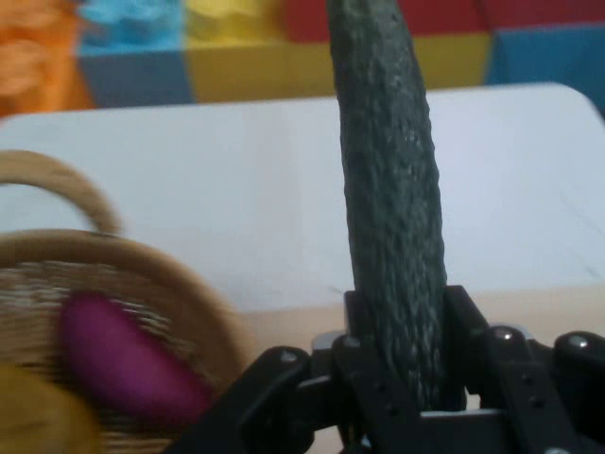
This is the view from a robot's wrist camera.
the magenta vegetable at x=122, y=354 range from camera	32.6 cm.
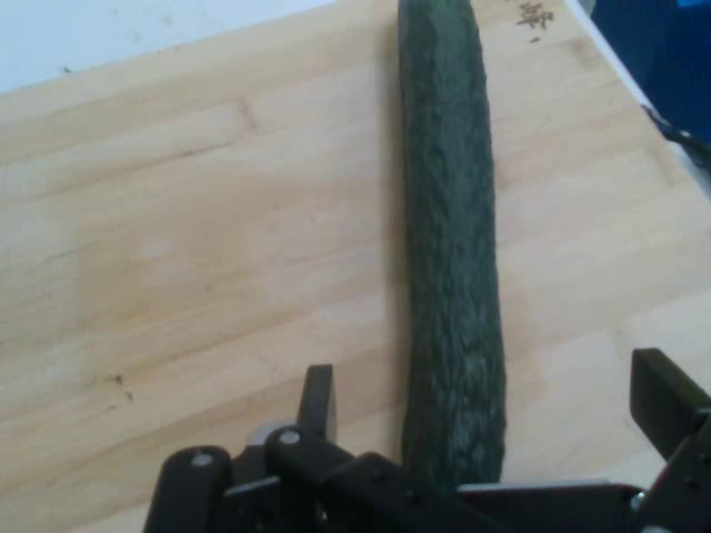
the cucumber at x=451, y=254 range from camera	26.0 cm.
